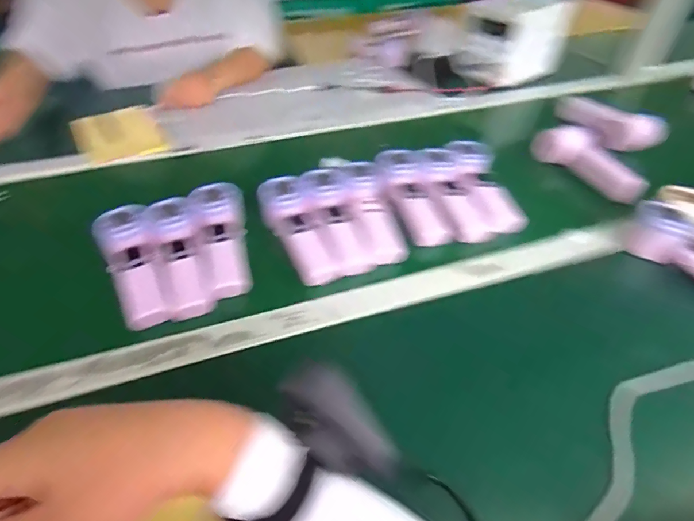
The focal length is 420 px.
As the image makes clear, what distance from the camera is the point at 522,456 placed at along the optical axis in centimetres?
42.9

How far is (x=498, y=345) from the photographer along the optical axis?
46.7 cm

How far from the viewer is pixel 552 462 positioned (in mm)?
420

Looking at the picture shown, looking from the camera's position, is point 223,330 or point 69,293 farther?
point 69,293

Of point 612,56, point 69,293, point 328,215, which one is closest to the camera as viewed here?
point 328,215

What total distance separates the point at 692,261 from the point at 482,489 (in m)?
0.369

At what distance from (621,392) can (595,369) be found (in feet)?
0.093

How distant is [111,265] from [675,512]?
26.36 inches

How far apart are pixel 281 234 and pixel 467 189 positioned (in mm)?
273

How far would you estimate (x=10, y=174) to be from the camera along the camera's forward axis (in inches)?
25.56

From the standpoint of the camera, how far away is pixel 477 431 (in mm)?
446

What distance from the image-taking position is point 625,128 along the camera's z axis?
0.771 metres

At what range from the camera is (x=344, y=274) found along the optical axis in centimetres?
52.7

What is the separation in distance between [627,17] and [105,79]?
133.0cm

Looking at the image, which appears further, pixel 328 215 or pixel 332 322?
pixel 328 215

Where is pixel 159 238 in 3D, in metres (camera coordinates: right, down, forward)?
(-0.230, -0.026, 0.508)

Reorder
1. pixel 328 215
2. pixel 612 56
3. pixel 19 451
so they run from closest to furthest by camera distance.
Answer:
1. pixel 19 451
2. pixel 328 215
3. pixel 612 56

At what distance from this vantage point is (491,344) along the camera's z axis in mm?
468

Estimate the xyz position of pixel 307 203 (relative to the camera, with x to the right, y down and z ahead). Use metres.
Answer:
(-0.054, -0.076, 0.567)

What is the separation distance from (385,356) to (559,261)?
26.5 centimetres

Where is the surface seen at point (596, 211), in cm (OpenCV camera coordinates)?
(40.3, -7.9, 71.8)

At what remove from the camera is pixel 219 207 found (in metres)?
0.537

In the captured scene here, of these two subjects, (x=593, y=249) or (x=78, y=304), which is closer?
(x=593, y=249)
